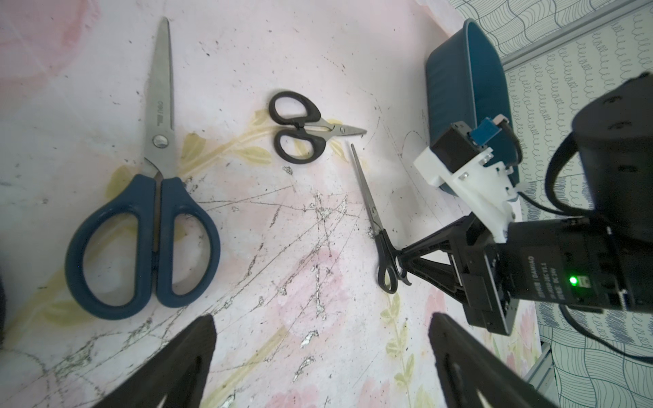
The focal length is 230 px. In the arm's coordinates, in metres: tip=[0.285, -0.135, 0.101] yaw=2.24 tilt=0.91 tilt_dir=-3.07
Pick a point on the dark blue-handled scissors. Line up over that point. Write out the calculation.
Dark blue-handled scissors: at (134, 201)
Where the gripper would land: (252, 299)
Gap right in the picture ≈ -0.073 m
Gap up in the picture ≈ 0.054 m
Picture right, in the arm's axes = (cos(yaw), sin(yaw)) = (cos(2.24), sin(2.24)) = (-0.620, 0.784)
Picture up, in the arm's axes = (-sin(yaw), cos(yaw)) = (-0.784, -0.620)
Move = gap right × picture right + gap up × picture up = -0.073 × (-0.620, 0.784) + 0.054 × (-0.784, -0.620) = (0.003, -0.091) m
New position = tip + move = (0.285, -0.135) + (0.003, -0.091) = (0.288, -0.226) m
Distance to move = √(0.003² + (-0.091)²) = 0.091 m
Lined up to begin with (within 0.02 m)? 0.091 ≥ 0.02, so no
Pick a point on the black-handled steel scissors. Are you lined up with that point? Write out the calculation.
Black-handled steel scissors: at (316, 136)
Where the gripper would land: (252, 299)
Gap right in the picture ≈ 0.046 m
Gap up in the picture ≈ 0.128 m
Picture right, in the arm's axes = (cos(yaw), sin(yaw)) = (cos(2.24), sin(2.24)) = (-0.620, 0.784)
Picture up, in the arm's axes = (-sin(yaw), cos(yaw)) = (-0.784, -0.620)
Move = gap right × picture right + gap up × picture up = 0.046 × (-0.620, 0.784) + 0.128 × (-0.784, -0.620) = (-0.129, -0.043) m
New position = tip + move = (0.285, -0.135) + (-0.129, -0.043) = (0.156, -0.178) m
Distance to move = √((-0.129)² + (-0.043)²) = 0.136 m
Lined up (within 0.02 m)? 0.136 ≥ 0.02, so no
